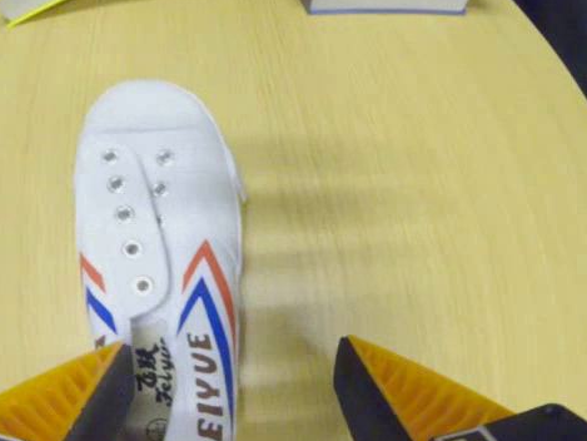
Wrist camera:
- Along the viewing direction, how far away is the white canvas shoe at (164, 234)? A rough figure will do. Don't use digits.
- seventeen centimetres
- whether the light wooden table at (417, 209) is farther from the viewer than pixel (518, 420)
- yep
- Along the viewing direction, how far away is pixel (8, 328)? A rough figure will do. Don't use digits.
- eighteen centimetres
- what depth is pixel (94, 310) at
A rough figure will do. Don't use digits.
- sixteen centimetres
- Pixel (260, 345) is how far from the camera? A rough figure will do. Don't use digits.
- twenty centimetres
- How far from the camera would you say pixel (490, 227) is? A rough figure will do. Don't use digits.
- twenty-five centimetres
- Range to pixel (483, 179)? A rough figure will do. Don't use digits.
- twenty-six centimetres
